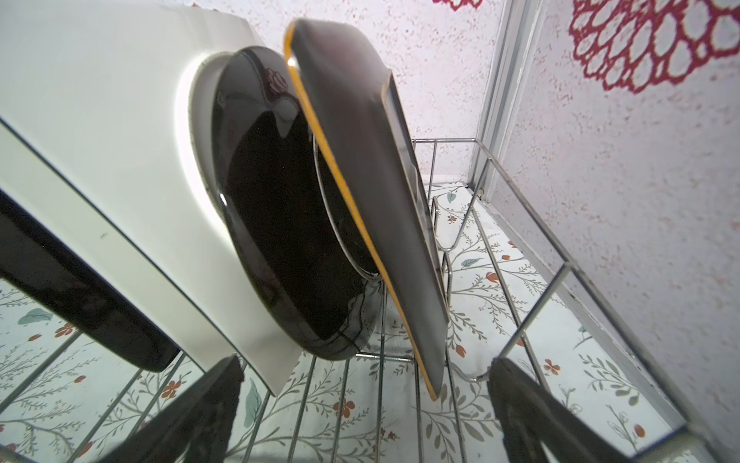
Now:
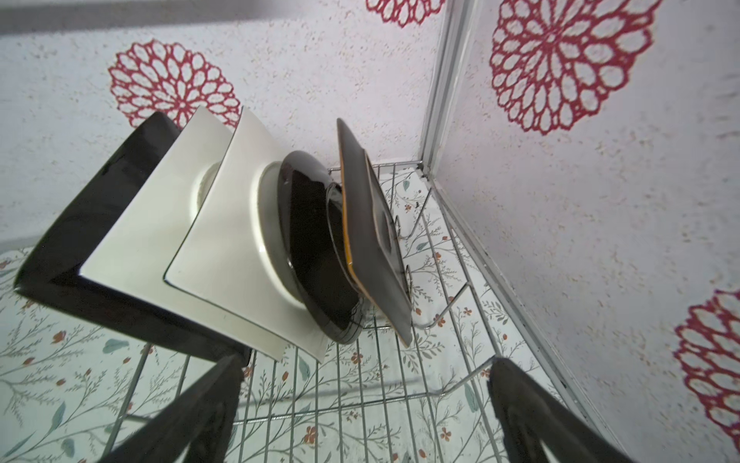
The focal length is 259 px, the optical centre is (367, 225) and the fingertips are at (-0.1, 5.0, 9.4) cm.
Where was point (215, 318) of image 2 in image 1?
[84, 229]
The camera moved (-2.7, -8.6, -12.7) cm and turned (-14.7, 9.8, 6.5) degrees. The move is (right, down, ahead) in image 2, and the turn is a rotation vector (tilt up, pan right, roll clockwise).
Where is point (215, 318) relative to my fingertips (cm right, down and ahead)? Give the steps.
In image 1: (84, 229)
Lens distortion: small
With the camera's turn undone = (84, 229) rotated by (14.7, -9.8, -6.5) degrees = (-44, 198)
Shift in x = -44 - 215 = -259 px
Pixels from centre = -44 - 367 = -411 px
Depth = (focal length * move right - pixels from centre * move ahead) / shift = (259 * (-2.7) - (-411) * (-12.7)) / (-259) = (-699.3 - 5219.7) / (-259) = -5919 / (-259) = 22.9 cm
Right of the camera ≈ -13.5 cm
Down from the camera ≈ 7.7 cm
Offset = (right, down, depth) - fingertips = (-13.5, 7.7, 22.9) - (-0.1, 5.0, 9.4) = (-13.4, 2.7, 13.5) cm
Between the fingers? no
